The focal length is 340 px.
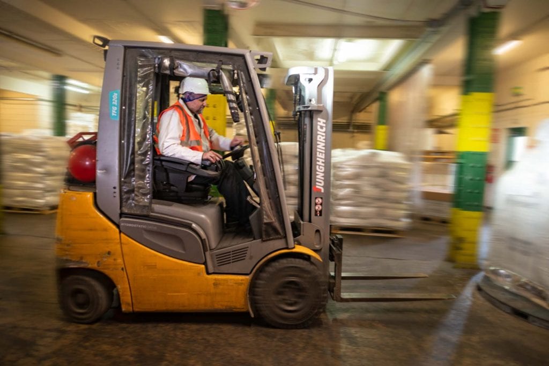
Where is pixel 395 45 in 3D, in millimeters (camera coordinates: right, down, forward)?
(2896, -3267, 8078)

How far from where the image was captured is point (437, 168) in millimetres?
8773

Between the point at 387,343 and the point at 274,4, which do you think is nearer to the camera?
the point at 387,343

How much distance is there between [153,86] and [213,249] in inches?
54.0

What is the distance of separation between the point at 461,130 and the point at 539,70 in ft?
18.7

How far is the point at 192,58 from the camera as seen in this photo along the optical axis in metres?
2.63

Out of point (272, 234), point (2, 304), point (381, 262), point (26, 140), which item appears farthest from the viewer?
point (26, 140)

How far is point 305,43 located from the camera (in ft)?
27.2

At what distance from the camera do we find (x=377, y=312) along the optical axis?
131 inches

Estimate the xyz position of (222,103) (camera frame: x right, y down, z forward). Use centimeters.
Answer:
(-91, -140, 598)

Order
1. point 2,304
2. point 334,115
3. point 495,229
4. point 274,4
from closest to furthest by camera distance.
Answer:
point 2,304 → point 495,229 → point 274,4 → point 334,115

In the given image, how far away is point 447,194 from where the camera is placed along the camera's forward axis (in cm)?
802

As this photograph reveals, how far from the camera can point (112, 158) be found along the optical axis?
2584mm

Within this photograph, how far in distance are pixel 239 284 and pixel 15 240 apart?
4.82 meters

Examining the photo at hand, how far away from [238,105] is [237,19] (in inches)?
196

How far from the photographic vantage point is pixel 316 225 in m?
2.99

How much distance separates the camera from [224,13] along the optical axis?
5.69 m

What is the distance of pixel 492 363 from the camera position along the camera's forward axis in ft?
8.40

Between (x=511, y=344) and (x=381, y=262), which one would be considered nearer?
(x=511, y=344)

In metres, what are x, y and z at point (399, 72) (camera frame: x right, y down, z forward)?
(3.10, -2.74, 8.39)

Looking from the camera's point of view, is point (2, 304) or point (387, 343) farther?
point (2, 304)

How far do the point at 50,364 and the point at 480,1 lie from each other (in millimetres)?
6191

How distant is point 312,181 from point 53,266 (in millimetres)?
3663
